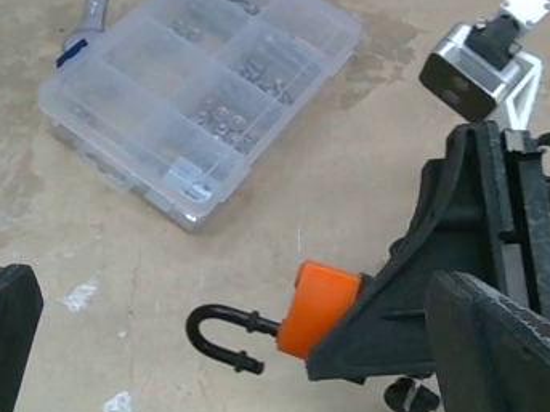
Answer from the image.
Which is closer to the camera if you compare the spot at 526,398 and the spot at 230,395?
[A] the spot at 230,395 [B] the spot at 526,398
B
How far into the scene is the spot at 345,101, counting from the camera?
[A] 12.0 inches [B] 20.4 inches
B
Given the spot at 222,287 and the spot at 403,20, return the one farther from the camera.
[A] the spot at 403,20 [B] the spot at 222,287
A
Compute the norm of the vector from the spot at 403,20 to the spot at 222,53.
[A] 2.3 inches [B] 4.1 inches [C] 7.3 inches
C
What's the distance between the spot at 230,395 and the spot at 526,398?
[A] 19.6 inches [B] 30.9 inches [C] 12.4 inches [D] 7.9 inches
C
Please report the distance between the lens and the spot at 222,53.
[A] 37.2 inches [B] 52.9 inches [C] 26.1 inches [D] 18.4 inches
D
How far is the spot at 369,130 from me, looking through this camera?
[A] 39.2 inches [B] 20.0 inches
B
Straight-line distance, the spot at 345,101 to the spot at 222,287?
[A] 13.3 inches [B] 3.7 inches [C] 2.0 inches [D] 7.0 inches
D
